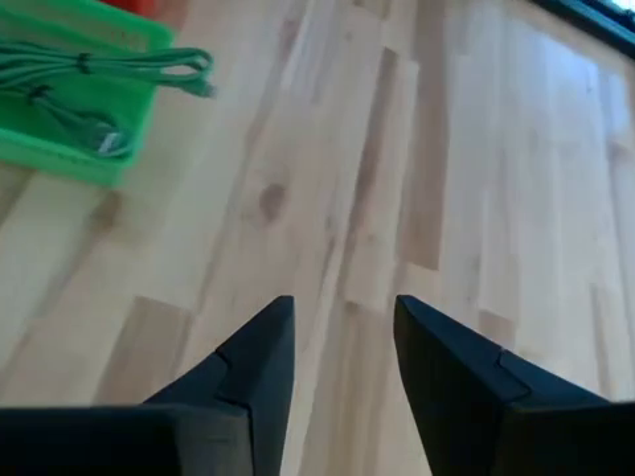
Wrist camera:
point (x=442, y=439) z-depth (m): 0.077
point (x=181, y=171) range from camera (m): 0.318
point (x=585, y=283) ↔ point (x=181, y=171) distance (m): 0.397
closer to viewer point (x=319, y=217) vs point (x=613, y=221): point (x=319, y=217)
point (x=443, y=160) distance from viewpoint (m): 0.421
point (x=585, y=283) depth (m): 0.430
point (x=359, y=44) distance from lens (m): 0.439
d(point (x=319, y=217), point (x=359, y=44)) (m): 0.208
